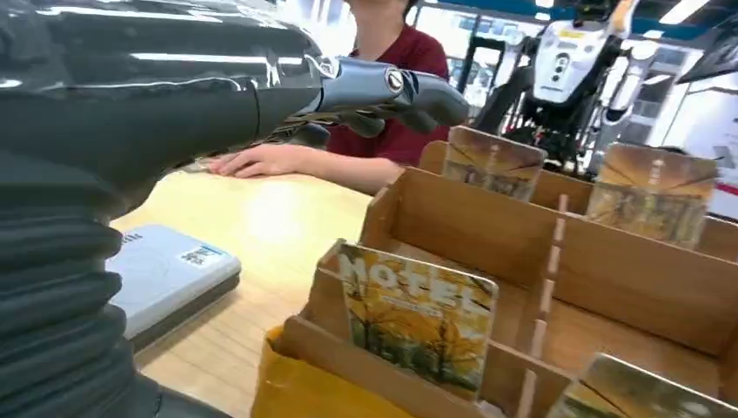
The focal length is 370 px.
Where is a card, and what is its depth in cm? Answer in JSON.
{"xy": [493, 163], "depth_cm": 21.7}
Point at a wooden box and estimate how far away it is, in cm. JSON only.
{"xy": [641, 306], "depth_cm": 20.3}
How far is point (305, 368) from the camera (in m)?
0.150
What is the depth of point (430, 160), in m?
0.256
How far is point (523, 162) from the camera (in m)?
0.207
